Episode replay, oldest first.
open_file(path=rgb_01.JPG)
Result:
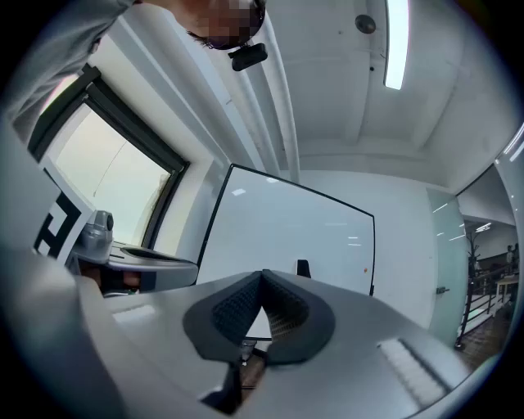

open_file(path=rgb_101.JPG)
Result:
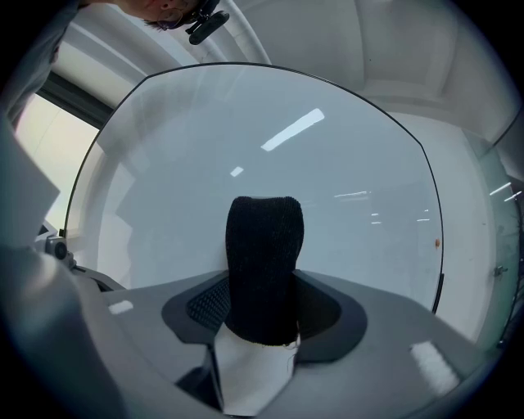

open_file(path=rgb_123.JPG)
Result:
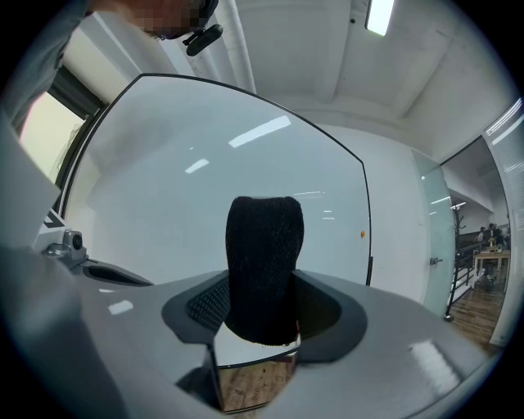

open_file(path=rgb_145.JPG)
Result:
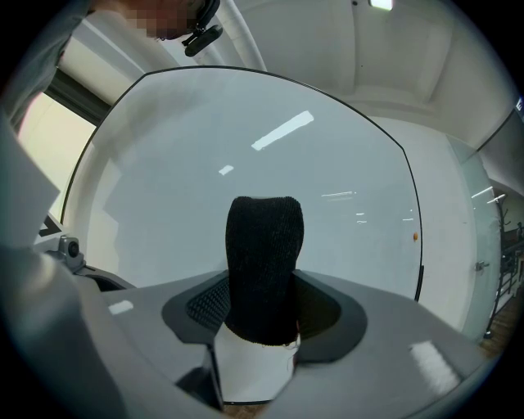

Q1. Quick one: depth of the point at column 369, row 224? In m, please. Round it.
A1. 0.23 metres

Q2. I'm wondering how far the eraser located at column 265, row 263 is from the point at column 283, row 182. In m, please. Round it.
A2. 0.15 metres

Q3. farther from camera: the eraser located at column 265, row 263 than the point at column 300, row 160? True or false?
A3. false

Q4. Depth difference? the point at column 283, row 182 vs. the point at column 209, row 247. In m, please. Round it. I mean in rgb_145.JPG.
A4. 0.04 metres

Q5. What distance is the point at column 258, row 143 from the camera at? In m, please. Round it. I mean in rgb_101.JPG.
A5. 0.17 metres

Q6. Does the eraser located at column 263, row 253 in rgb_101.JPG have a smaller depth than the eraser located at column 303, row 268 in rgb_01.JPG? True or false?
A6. true

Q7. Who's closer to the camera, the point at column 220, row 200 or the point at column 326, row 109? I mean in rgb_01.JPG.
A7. the point at column 220, row 200

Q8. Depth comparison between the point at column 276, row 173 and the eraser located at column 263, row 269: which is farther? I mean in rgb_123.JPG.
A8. the point at column 276, row 173

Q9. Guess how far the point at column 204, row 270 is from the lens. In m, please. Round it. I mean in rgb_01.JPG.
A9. 0.49 metres

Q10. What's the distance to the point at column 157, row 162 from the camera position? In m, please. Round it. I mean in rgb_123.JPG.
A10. 0.22 metres

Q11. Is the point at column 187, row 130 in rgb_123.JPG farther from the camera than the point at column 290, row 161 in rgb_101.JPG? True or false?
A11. true

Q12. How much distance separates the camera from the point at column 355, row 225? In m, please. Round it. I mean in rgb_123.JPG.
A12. 0.50 metres

